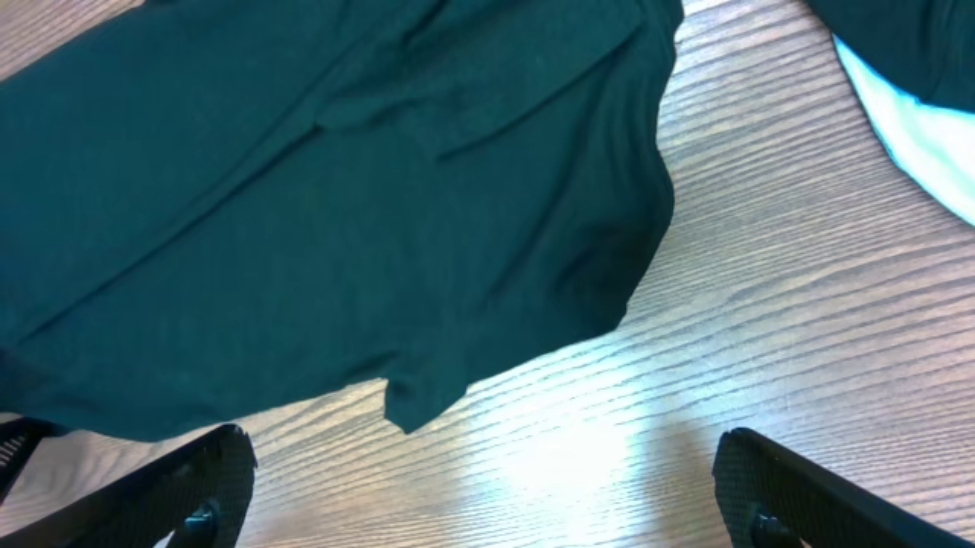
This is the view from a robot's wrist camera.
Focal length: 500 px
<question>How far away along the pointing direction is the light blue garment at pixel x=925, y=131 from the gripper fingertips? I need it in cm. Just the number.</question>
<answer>18.8</answer>
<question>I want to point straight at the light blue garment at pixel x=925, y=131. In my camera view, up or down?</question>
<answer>up</answer>
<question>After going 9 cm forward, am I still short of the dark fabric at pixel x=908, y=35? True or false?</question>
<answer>true</answer>
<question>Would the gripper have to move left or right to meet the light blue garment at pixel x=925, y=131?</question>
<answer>right</answer>
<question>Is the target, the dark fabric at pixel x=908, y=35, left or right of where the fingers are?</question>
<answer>right</answer>
